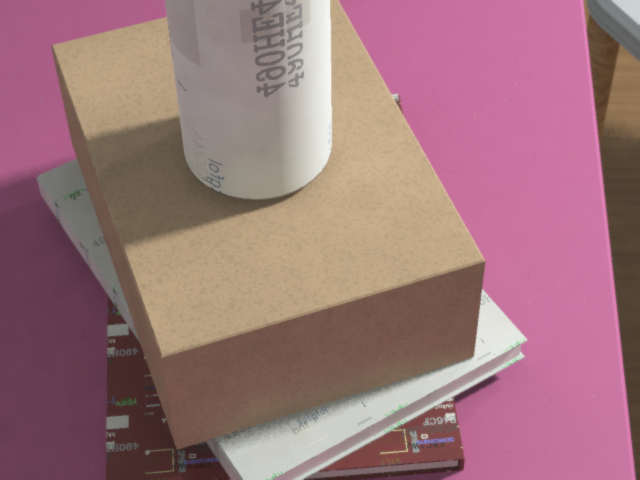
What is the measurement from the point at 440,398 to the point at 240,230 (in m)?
0.126

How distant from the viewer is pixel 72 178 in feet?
2.375

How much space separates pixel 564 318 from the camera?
69.3 centimetres

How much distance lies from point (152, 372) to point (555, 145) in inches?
10.58

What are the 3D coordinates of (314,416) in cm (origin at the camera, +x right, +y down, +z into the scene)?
(-0.2, 7.9, 62.9)

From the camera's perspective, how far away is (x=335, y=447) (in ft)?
2.053

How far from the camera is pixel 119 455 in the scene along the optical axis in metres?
0.635

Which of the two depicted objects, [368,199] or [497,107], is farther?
[497,107]

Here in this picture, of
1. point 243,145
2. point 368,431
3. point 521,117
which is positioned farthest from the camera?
point 521,117

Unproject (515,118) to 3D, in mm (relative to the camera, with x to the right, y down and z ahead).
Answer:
(108, -67, 782)

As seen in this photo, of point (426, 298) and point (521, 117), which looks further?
point (521, 117)

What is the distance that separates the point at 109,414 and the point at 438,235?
0.175 m

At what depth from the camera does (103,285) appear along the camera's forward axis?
2.273 feet

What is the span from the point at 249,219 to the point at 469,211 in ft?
0.553

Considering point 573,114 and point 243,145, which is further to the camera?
point 573,114

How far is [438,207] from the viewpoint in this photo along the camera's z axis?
2.010 feet

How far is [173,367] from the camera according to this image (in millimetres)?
572

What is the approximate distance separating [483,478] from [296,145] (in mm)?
175

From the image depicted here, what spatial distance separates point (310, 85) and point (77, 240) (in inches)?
7.26

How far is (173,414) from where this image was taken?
1.959ft

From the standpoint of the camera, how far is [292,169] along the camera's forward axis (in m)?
0.603

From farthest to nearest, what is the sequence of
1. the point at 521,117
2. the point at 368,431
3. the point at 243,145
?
the point at 521,117 → the point at 368,431 → the point at 243,145

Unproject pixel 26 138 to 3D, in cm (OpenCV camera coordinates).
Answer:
(-16.2, -5.6, 77.7)
